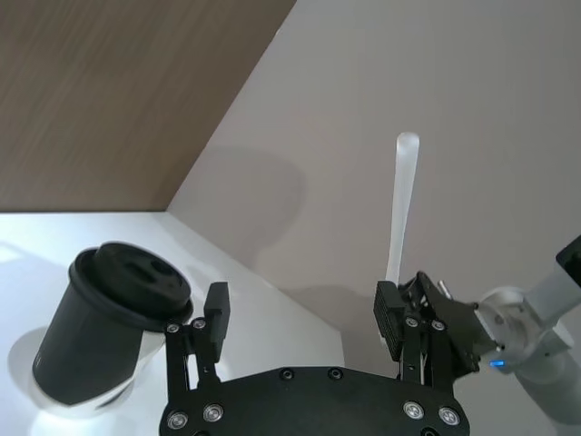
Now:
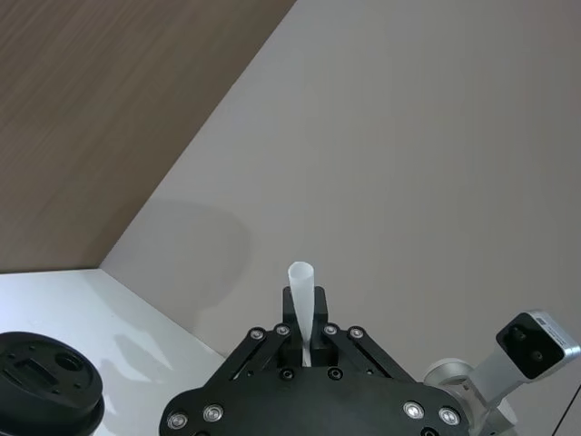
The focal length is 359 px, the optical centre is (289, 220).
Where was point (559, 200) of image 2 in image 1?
out of view
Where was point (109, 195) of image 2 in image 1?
[171, 141]
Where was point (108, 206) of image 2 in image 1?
[171, 152]
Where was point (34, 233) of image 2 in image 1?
[111, 176]
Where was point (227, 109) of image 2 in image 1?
[277, 50]
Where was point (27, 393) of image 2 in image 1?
[137, 284]
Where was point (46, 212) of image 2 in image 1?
[120, 156]
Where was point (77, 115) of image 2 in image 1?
[141, 61]
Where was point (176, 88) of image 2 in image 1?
[228, 30]
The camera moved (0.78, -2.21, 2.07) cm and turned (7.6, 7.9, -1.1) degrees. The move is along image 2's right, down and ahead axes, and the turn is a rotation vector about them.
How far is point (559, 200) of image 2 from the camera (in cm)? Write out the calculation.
In image 1: out of view, so can't triangulate
Depth ≈ 72.4 cm
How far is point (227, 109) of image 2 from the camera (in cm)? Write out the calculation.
In image 1: (277, 50)
Lens distortion: small
Corrected for the turn = (277, 50) rotated by (-7.6, -7.9, 1.1) degrees = (231, 103)
Parallax in y = 103 − 109 = -6 px, too small to triangulate
Depth ≈ 78.7 cm
